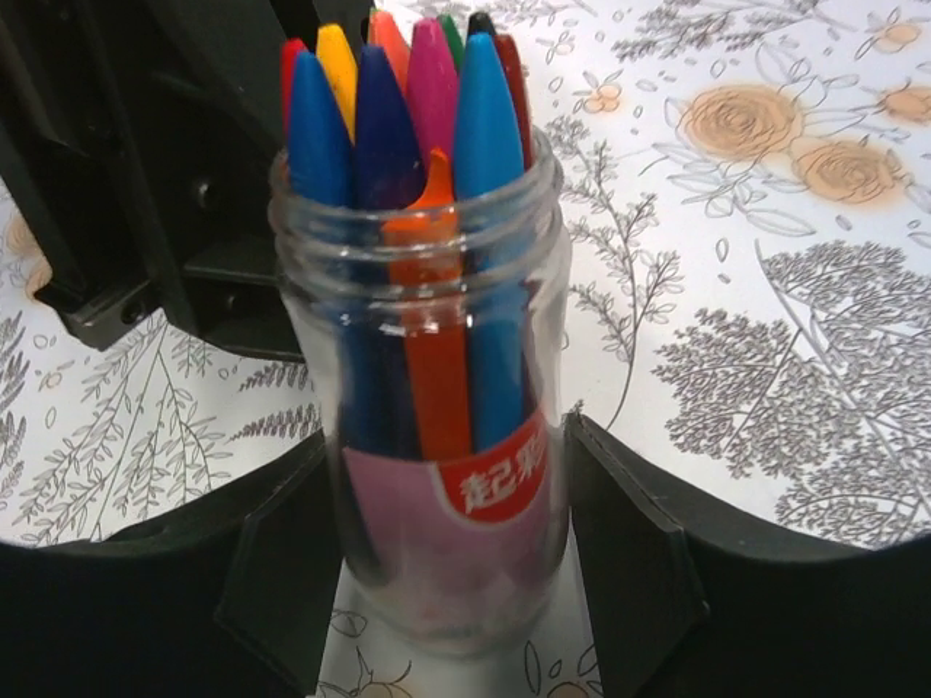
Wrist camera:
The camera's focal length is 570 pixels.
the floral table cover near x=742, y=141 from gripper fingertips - 5.8 in
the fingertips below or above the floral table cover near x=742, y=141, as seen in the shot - below
